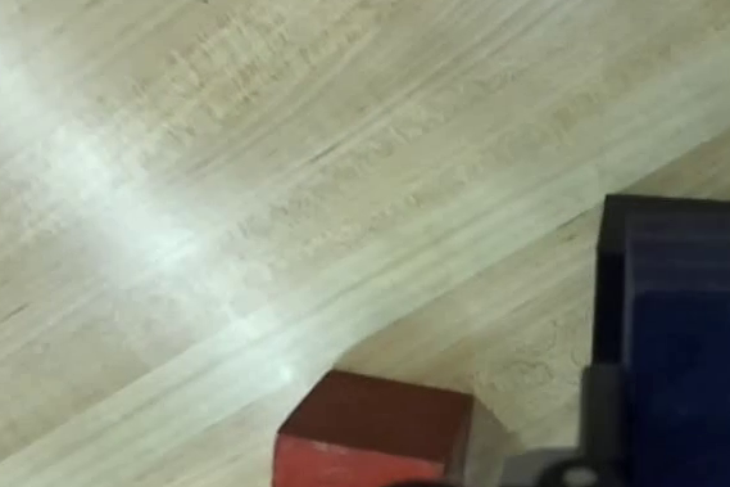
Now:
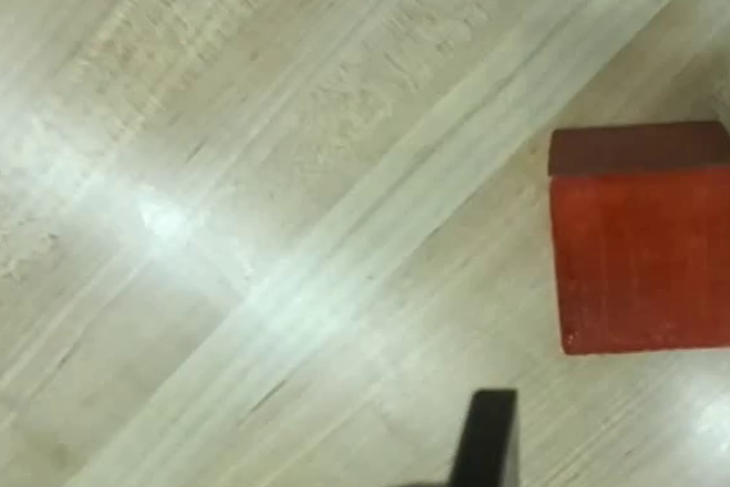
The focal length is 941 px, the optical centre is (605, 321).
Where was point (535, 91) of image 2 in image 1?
[320, 334]
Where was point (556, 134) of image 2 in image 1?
[329, 375]
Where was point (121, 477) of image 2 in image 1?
out of view
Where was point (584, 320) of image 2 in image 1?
out of view
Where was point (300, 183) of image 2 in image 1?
[102, 359]
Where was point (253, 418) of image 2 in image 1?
out of view
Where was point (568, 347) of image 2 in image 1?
out of view
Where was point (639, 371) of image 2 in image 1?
out of view
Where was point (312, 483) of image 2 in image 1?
out of view
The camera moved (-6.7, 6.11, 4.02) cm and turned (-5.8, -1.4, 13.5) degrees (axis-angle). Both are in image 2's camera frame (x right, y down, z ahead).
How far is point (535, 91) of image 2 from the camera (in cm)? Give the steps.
In image 1: (320, 334)
Lens distortion: small
With the camera's turn undone = (320, 334) rotated by (5.8, 1.4, -13.5) degrees = (344, 303)
Shift in y = 303 - 91 = 212 px
Pixels from centre = 303 - 321 = -18 px
Depth = (focal length · move down - pixels from centre · move ahead) / shift = (941 · 6.11 - (-18) · 4.02) / 212 = (5749.51 - (-72.36)) / 212 = 5821.87 / 212 = 27.5 cm
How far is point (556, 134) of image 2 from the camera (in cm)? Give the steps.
In image 1: (329, 375)
Lens distortion: small
With the camera's turn undone = (329, 375) rotated by (5.8, 1.4, -13.5) degrees = (364, 340)
Shift in y = 340 - 134 = 206 px
Pixels from centre = 340 - 321 = 19 px
Depth = (focal length · move down - pixels from centre · move ahead) / shift = (941 · 6.11 - 19 · 4.02) / 206 = (5749.51 - 76.38) / 206 = 5673.13 / 206 = 27.5 cm
